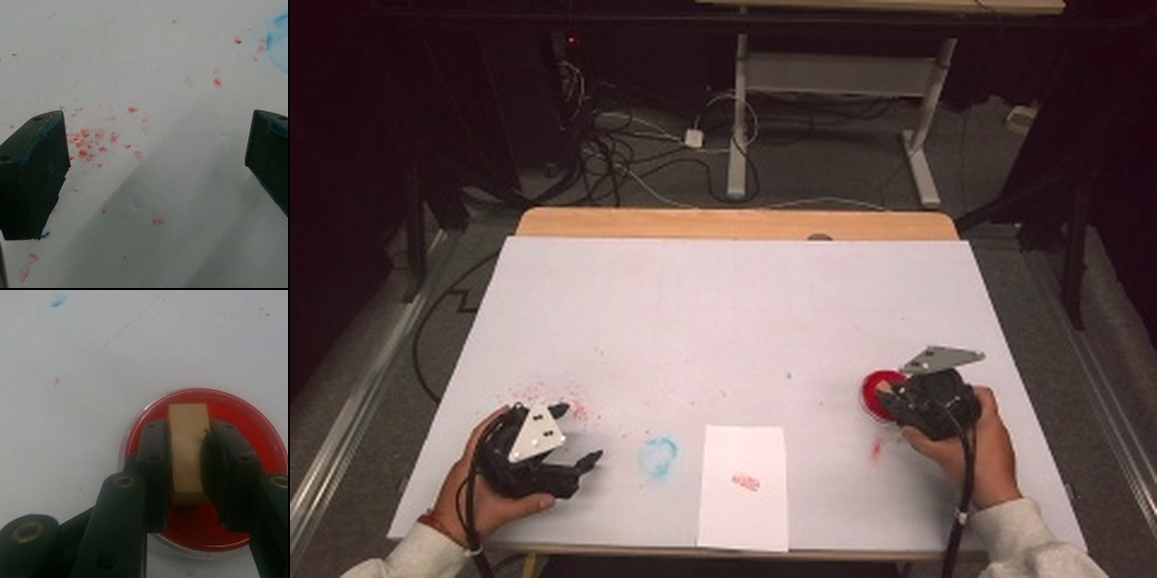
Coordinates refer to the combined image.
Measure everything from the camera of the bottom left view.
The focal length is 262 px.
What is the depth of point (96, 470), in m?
0.126
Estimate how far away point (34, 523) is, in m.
0.060
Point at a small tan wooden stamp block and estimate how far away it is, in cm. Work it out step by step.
Pixel: (188, 455)
Opposite edges: (188, 405), (192, 505)
Span in the image = sqrt((192 - 188)^2 + (505 - 405)^2) = 100 px
True span ≈ 3.6 cm
Depth = focal length * true span / span in the image = 262 * 3.6 / 100 = 9.4 cm
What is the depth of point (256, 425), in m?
0.126
